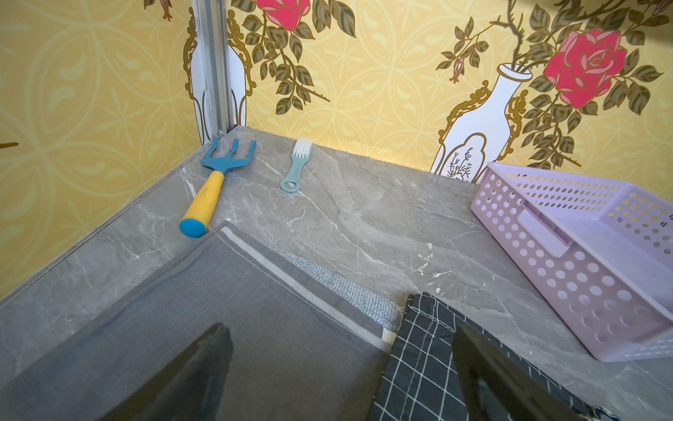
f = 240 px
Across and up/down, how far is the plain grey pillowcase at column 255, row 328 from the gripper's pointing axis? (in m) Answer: It's 0.071 m left and 0.091 m down.
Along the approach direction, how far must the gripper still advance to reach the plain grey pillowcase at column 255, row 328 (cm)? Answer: About 7.1 cm along the axis.
